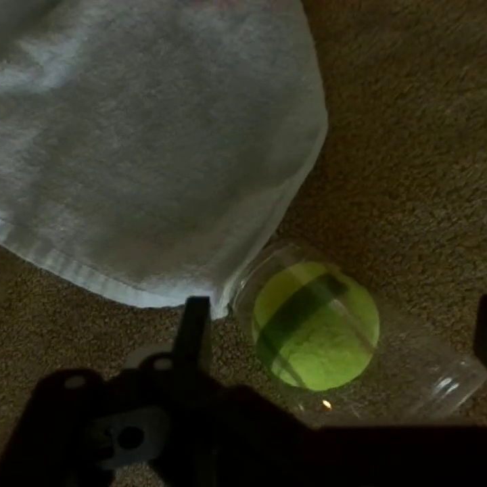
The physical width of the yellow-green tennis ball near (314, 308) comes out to 6.3cm.
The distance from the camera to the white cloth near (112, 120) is 33.0cm.
